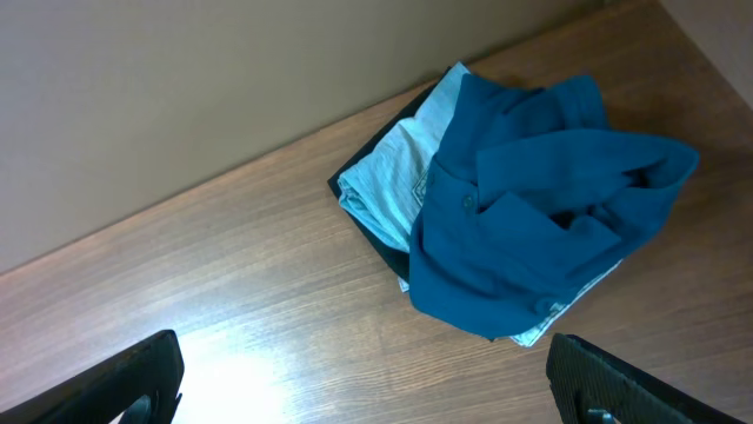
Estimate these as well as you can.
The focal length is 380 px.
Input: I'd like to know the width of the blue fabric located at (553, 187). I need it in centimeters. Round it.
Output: 20 cm
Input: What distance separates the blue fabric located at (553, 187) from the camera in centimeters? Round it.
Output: 32 cm
